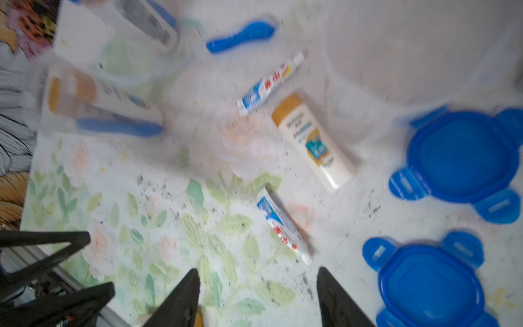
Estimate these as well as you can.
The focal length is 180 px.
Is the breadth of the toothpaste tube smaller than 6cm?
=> Yes
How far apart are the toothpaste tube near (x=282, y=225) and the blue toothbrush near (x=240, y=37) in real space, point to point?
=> ~25.2cm
